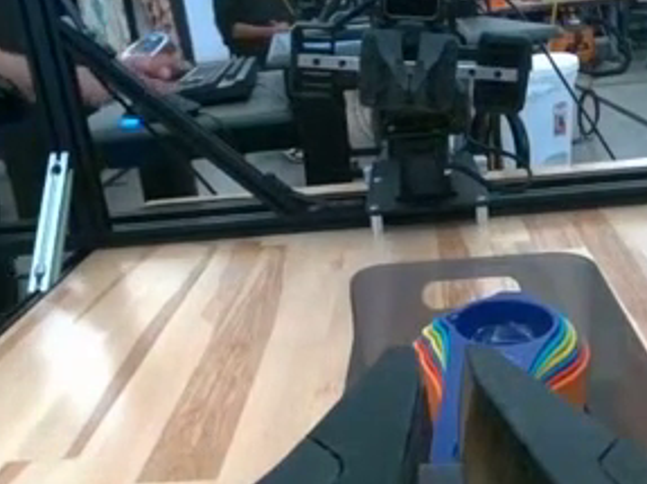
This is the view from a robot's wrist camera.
So how far is pixel (93, 93) from pixel (627, 199)? (Unit: metres) 0.599 m
In this picture, how far from the camera is pixel (499, 428)? (Unit: metres) 0.083 m
camera to pixel (93, 93) distance pls
(Unit: metres) 0.842 m
I need the actual distance from pixel (82, 95) to pixel (260, 383), not the on-screen one. (Unit: metres) 0.425 m
